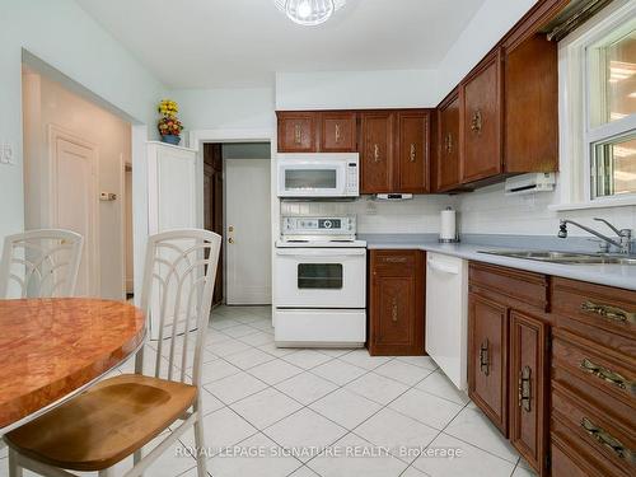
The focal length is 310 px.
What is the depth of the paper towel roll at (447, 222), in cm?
287.9
